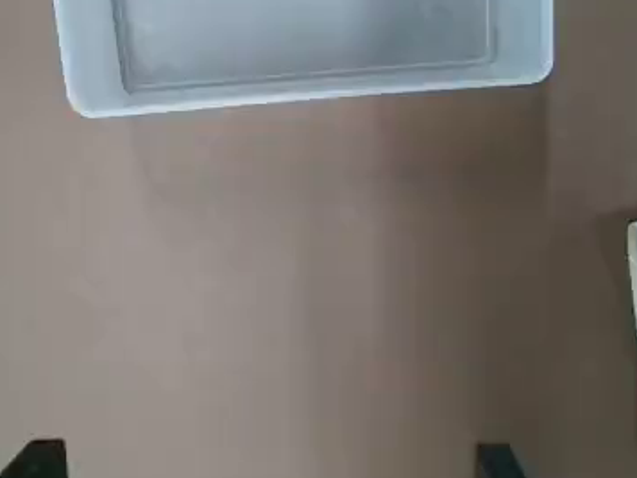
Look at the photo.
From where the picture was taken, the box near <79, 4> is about 48.1 cm away.
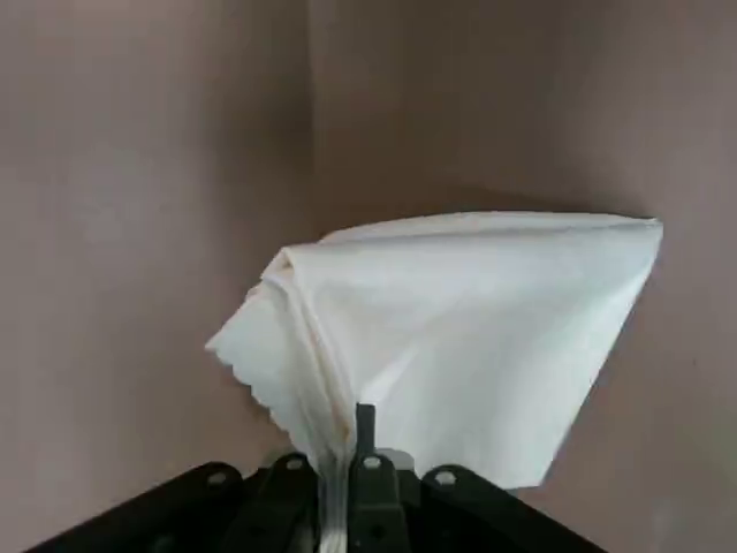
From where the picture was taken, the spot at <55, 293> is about 27.7 cm away.
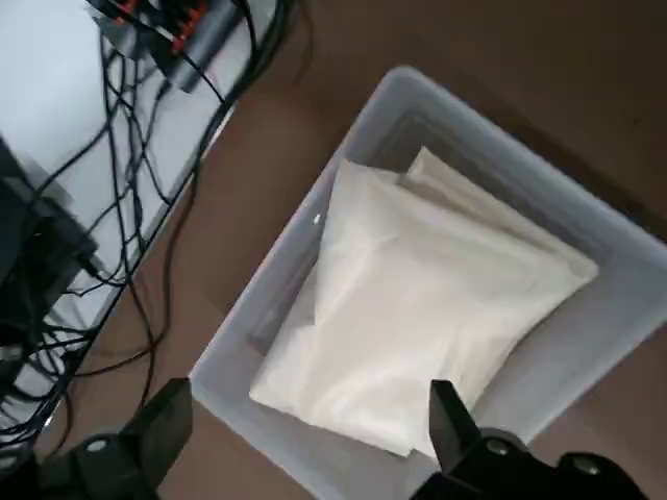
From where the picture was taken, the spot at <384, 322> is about 34.2 cm away.
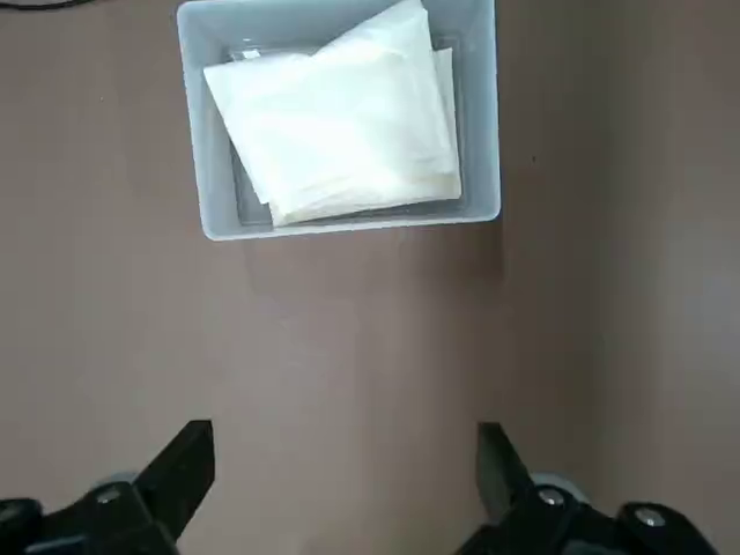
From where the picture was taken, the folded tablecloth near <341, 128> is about 51.0 cm away.
